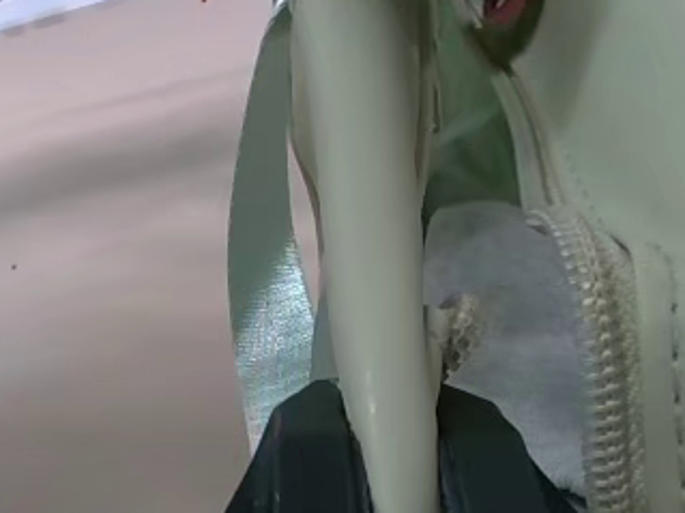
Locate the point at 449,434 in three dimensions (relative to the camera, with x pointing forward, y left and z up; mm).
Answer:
(73, -9, -16)

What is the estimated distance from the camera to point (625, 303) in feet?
0.277

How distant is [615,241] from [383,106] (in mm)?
28

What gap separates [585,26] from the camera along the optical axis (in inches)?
4.95

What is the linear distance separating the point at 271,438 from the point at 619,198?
0.061m

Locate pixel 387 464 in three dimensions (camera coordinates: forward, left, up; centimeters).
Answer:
(6.9, -0.4, -1.7)

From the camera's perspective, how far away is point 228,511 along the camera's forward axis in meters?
0.067

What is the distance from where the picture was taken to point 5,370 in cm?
32.9

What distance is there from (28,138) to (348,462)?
0.504 m

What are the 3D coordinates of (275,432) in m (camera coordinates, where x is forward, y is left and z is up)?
(0.073, 0.006, -0.016)

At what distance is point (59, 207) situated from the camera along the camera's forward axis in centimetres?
44.1

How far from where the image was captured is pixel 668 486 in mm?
82

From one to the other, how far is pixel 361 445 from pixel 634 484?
0.095ft

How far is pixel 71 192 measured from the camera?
1.488 ft

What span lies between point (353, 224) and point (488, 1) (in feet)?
0.201

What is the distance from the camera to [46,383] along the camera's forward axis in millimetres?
319

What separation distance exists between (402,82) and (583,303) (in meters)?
0.031

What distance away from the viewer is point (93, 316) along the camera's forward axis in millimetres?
352
